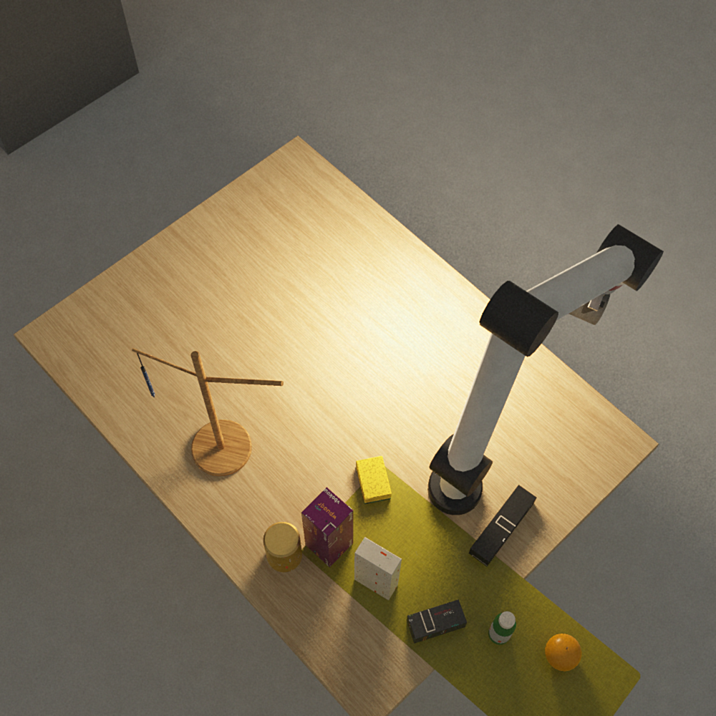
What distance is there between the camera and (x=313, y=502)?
1.92m

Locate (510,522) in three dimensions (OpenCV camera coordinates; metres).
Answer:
(0.318, 0.343, 2.072)

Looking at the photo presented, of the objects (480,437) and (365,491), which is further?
(365,491)

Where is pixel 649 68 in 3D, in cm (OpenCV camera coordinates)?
(105.3, -104.8, 359.3)

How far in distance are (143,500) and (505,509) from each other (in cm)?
115.8

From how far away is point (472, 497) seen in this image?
2.10 m

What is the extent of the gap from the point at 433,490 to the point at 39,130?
6.857 ft

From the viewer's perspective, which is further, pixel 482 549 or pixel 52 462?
pixel 52 462

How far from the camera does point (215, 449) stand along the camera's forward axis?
85.45 inches

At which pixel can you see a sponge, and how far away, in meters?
(373, 480), 2.122 meters

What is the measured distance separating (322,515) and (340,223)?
85.9 cm

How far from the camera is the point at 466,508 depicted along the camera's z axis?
209.0 cm

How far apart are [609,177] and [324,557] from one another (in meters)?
1.91

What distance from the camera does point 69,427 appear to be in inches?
114.06

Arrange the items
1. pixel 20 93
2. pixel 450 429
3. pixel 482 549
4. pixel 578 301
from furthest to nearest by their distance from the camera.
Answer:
pixel 20 93, pixel 450 429, pixel 482 549, pixel 578 301

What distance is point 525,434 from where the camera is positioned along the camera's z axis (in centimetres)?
220.8

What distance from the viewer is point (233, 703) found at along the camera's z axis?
2.53 m

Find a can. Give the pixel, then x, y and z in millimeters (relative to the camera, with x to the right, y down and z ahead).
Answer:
(283, 546), at (-148, 374, 1968)

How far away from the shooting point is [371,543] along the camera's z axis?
1900mm
